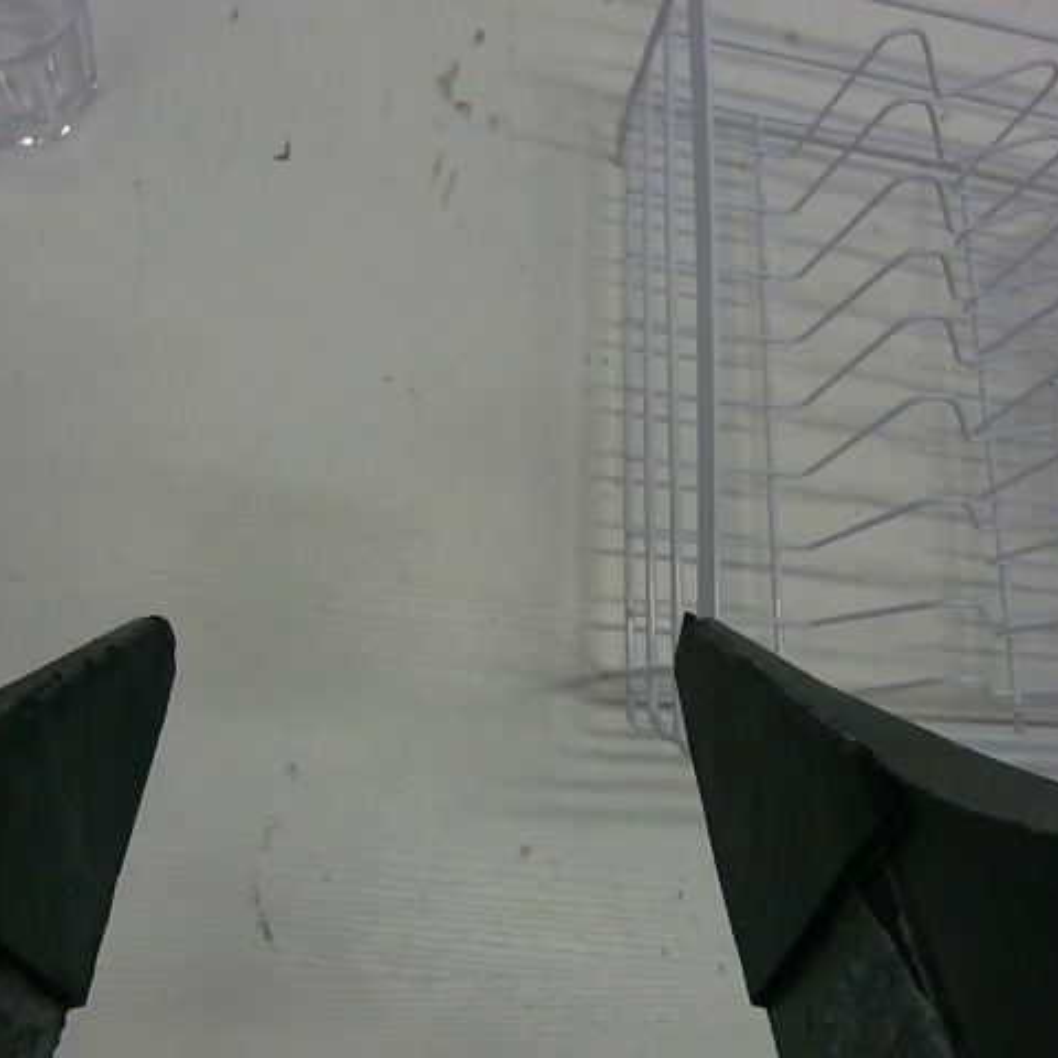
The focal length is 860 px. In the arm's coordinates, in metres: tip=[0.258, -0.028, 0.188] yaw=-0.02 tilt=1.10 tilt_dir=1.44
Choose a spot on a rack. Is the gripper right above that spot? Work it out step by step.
Rack: pixel (862, 342)
Spot straight below the gripper: (333, 718)
Offset right in the image ≈ 0.236 m
Offset up in the image ≈ 0.173 m
Image right, in the arm's axes = (cos(yaw), sin(yaw)) = (cos(-0.02), sin(-0.02)) = (1.000, -0.020)
Image up, in the arm's axes = (-sin(yaw), cos(yaw)) = (0.020, 1.000)
Move = offset right × image right + offset up × image up = 0.236 × (1.000, -0.020) + 0.173 × (0.020, 1.000) = (0.239, 0.168) m
Target = tip + move = (0.258, -0.028) + (0.239, 0.168) = (0.497, 0.140) m
Distance to move = √(0.239² + 0.168²) = 0.292 m
Lined up (within 0.02 m)? 0.292 ≥ 0.02, so no
